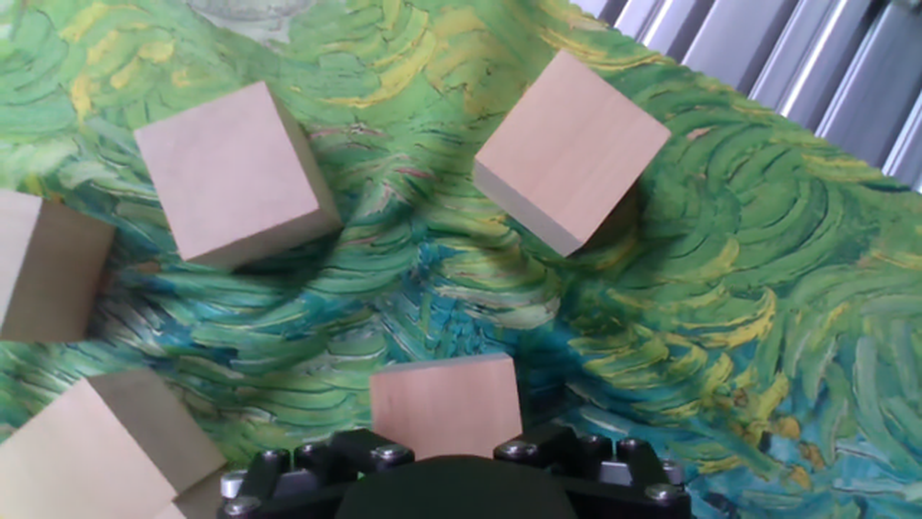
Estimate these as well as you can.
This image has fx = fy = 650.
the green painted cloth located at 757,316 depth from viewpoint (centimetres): 32.2
